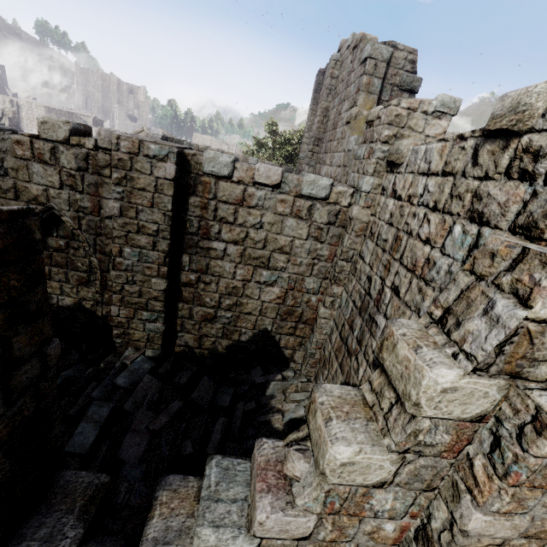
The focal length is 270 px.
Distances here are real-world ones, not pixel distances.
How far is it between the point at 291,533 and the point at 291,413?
452 centimetres

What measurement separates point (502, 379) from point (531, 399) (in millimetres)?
191

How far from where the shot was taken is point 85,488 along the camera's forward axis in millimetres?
3270

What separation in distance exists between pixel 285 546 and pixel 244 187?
5.93m

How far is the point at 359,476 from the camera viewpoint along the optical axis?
94.8 inches

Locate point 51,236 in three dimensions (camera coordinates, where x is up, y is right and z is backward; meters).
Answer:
(0.93, -5.54, -6.83)

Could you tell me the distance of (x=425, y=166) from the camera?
441cm

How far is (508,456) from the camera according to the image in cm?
203

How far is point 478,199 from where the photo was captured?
3.20 meters

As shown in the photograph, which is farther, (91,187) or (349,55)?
(349,55)

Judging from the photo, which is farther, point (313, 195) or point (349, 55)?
point (349, 55)

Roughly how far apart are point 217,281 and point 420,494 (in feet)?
18.6

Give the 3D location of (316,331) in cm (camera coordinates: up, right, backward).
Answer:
(-157, 117, -744)

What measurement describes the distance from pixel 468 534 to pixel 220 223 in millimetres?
6141

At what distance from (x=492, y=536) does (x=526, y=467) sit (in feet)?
2.85

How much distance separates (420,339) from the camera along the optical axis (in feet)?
7.73

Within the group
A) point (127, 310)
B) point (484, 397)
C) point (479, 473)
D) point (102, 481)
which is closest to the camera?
point (484, 397)

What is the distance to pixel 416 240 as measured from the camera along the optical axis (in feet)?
13.9

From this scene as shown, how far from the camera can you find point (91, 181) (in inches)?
240

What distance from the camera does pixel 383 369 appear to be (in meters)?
2.59

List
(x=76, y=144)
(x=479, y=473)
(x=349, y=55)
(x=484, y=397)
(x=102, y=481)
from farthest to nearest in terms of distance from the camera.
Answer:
(x=349, y=55)
(x=76, y=144)
(x=102, y=481)
(x=479, y=473)
(x=484, y=397)

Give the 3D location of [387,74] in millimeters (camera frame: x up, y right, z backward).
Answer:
(6573, 3774, -9047)
